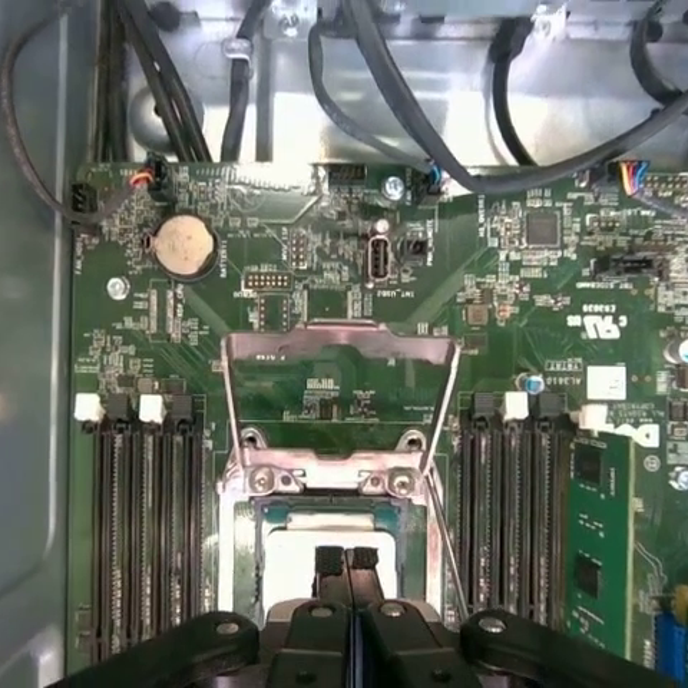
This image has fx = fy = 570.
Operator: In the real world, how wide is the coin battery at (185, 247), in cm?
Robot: 2.2
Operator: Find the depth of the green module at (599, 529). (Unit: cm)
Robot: 17.0
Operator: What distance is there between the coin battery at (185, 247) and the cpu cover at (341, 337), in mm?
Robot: 60
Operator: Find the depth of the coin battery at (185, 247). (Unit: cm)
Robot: 19.0
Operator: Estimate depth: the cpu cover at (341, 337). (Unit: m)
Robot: 0.192
